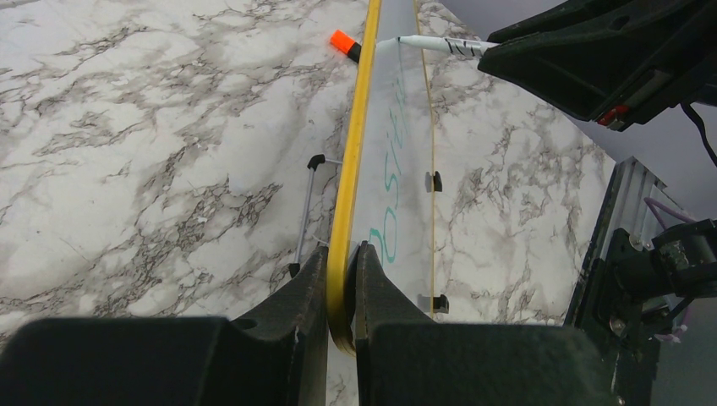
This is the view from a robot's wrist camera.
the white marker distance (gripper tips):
7.0 inches
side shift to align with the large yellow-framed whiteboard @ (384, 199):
0.8 inches right
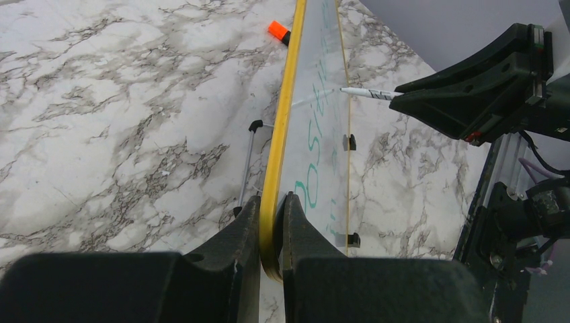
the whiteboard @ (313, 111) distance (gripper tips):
3.6 inches
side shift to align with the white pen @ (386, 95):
4.7 inches right
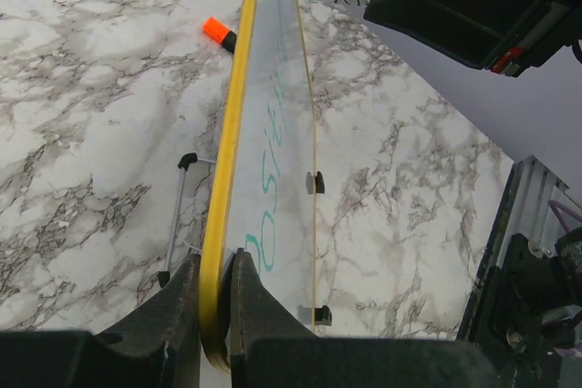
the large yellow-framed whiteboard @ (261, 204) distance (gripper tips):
2.0 inches
